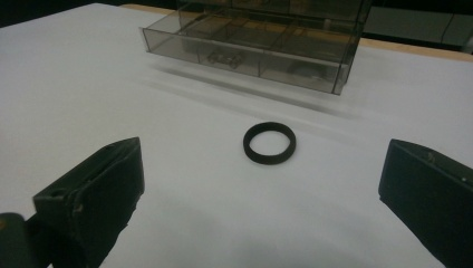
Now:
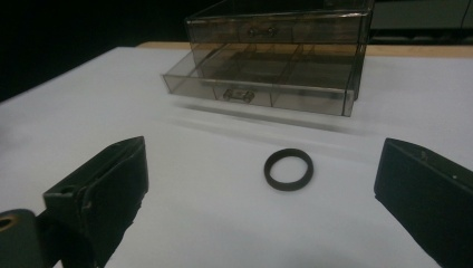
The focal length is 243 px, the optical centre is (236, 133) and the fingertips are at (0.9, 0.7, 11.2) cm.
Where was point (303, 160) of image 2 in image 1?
[285, 135]
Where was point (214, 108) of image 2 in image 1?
[196, 76]
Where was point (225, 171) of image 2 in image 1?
[201, 138]
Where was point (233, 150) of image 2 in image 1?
[212, 118]
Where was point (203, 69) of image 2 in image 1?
[188, 32]
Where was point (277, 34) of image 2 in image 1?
[273, 1]
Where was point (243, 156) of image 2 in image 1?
[222, 126]
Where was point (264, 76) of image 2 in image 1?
[254, 48]
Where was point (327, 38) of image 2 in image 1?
[325, 13]
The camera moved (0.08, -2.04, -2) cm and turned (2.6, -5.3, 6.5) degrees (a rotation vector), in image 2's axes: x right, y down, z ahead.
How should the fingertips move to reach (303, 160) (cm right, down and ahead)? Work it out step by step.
In image 1: (285, 135)
Lens distortion: small
Without the rotation = (285, 135) rotated by (-2.6, 5.3, -6.5) degrees = (309, 139)
Parallax in y = 139 − 160 = -21 px
Pixels from centre = 139 − 133 = 6 px
Depth = (focal length × move down − pixels from centre × move ahead) ÷ parallax = (243 × (-2.04) − 6 × (-2)) ÷ (-21) = (-495.72 − (-12)) ÷ (-21) = -483.72 ÷ (-21) = 23.0 cm
Right of the camera = (x − centre x) × depth ÷ focal length = (303 − 236) × 23.0 ÷ 243 = 6.3 cm
Down from the camera = (y − centre y) × depth ÷ focal length = (160 − 133) × 23.0 ÷ 243 = 2.6 cm
From the fingertips = (right, down, depth) − fingertips = (6.3, 2.6, 23.0) − (0.9, 0.7, 11.2) = (5.4, 1.9, 11.8) cm
Would closing now pinch that exact spot? no
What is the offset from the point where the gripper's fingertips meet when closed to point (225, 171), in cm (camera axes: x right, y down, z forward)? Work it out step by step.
In image 1: (201, 138)
Lens distortion: small
Without the rotation = (201, 138) rotated by (-2.6, 5.3, -6.5) degrees = (225, 152)
Parallax in y = 152 − 171 = -19 px
Pixels from centre = 152 − 133 = 19 px
Depth = (focal length × move down − pixels from centre × move ahead) ÷ parallax = (243 × (-2.04) − 19 × (-2)) ÷ (-19) = (-495.72 − (-38)) ÷ (-19) = -457.72 ÷ (-19) = 24.1 cm
Right of the camera = (x − centre x) × depth ÷ focal length = (225 − 236) × 24.1 ÷ 243 = -1.1 cm
Down from the camera = (y − centre y) × depth ÷ focal length = (171 − 133) × 24.1 ÷ 243 = 3.8 cm
From the fingertips = (right, down, depth) − fingertips = (-1.1, 3.8, 24.1) − (0.9, 0.7, 11.2) = (-2.0, 3.1, 12.9) cm
Would closing now pinch that exact spot? no
